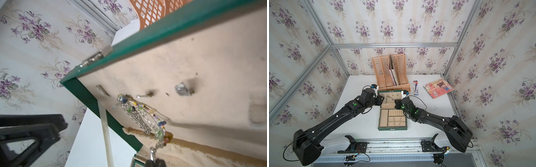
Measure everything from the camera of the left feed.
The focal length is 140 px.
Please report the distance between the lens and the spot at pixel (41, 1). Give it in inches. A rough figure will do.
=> approx. 24 inches
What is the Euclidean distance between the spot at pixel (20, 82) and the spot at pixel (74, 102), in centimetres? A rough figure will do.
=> approx. 20 centimetres
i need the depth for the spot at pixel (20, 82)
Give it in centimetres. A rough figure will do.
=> approx. 56 centimetres
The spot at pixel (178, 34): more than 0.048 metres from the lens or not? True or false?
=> true
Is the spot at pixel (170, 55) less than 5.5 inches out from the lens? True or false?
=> true
